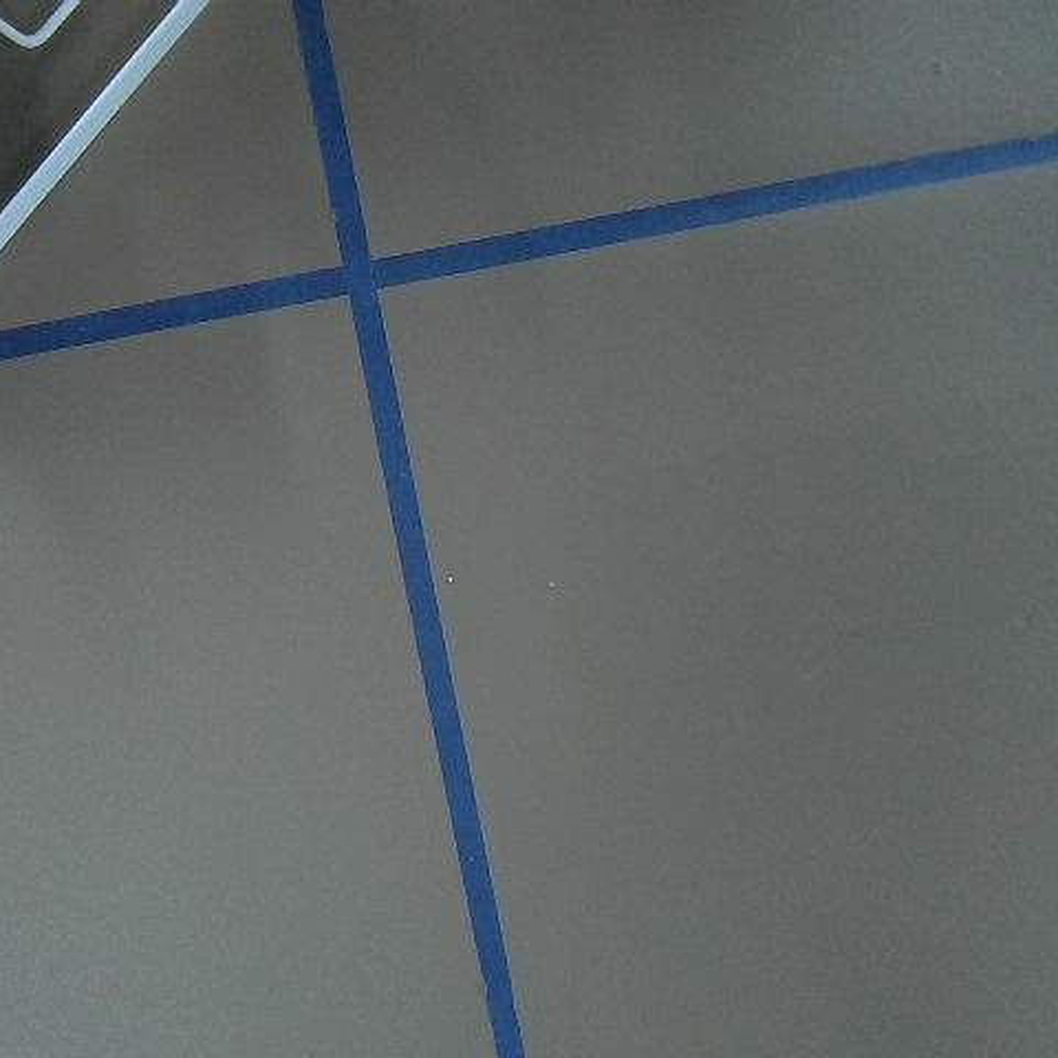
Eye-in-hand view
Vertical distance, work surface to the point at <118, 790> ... 0.0 cm
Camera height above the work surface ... 35.5 cm
